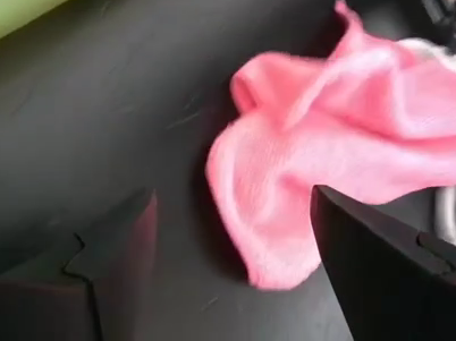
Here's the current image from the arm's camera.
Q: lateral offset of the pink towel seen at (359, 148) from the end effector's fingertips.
Looks like 3 inches to the right.

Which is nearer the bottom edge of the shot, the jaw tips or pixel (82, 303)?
Pixel (82, 303) is nearer the bottom of the shot than the jaw tips.

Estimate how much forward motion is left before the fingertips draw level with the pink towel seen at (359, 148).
4 inches.

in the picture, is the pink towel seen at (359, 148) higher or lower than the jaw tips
The pink towel seen at (359, 148) is higher in the picture.

